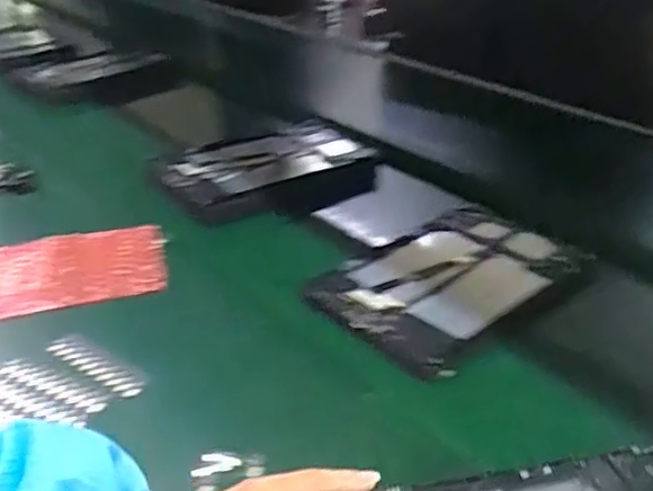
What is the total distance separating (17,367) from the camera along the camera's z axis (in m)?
0.54

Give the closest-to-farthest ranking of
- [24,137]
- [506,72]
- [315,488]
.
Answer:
[315,488]
[24,137]
[506,72]

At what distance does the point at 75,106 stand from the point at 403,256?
2.478 feet

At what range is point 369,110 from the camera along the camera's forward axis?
4.169ft

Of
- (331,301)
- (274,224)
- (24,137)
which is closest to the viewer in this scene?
(331,301)

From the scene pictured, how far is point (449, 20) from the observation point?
1404 mm

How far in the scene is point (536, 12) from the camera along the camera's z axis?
4.463 ft

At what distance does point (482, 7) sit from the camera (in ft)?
4.47

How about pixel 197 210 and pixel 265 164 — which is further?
pixel 265 164

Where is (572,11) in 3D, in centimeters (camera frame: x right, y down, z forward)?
(48.5, -46.1, 135.8)

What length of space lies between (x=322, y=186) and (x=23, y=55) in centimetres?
90.8

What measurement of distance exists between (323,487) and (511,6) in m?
1.23

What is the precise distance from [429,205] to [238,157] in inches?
9.65

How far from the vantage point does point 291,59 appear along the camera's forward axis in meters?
1.43

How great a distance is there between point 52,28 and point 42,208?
37.31 inches

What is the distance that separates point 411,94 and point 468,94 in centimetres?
10.4

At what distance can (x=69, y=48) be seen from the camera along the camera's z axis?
1343mm

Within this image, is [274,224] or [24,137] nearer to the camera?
[274,224]

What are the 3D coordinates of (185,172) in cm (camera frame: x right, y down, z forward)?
(-16.6, -8.5, 80.7)

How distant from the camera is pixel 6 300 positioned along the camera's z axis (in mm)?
612

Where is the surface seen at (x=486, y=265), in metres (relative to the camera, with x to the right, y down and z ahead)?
(0.149, 0.018, 0.641)

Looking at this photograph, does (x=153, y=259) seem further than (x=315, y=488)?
Yes

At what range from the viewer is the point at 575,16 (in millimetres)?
1367
